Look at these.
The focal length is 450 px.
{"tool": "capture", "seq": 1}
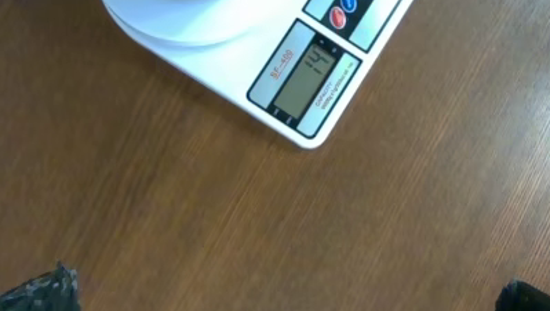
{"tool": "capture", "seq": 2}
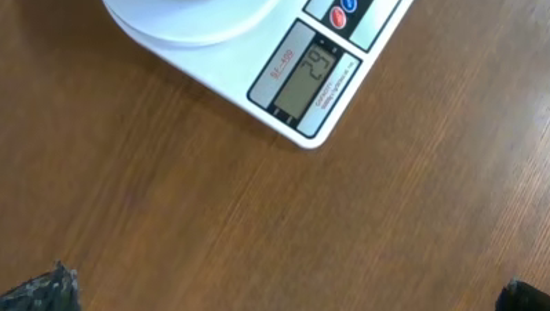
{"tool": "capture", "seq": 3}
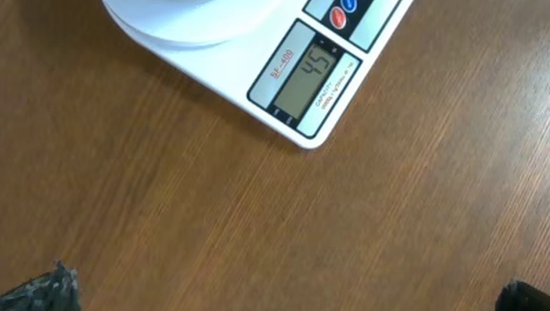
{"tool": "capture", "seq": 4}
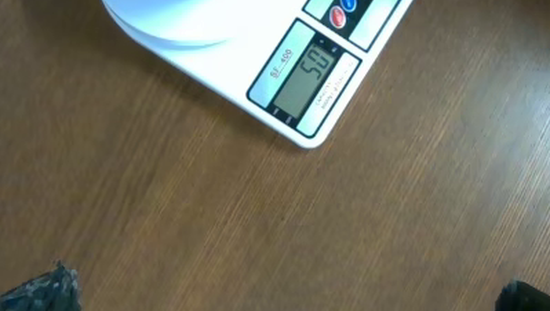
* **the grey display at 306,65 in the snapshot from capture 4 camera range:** 311 mm
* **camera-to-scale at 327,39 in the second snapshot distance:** 313 mm
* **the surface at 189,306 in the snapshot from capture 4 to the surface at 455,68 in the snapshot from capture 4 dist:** 256 mm
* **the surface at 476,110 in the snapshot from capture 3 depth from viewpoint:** 320 mm
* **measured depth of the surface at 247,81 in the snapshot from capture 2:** 309 mm
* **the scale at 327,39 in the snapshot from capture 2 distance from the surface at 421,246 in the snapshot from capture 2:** 160 mm
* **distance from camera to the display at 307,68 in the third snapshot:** 311 mm
